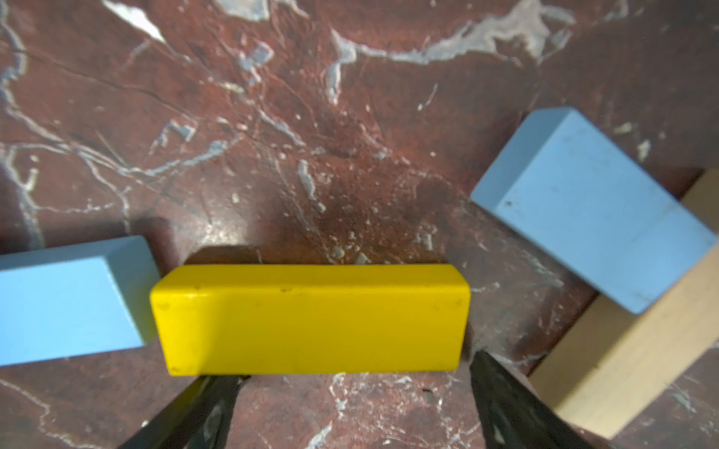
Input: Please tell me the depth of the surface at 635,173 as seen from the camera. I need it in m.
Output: Around 0.064m.
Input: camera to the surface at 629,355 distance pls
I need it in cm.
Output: Around 8.2cm.
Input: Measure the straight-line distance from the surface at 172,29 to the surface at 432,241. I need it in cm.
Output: Around 9.2cm.
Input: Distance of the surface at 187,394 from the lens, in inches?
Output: Around 2.9in.
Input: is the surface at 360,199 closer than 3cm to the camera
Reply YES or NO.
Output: NO.
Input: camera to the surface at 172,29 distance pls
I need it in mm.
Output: Around 64mm.
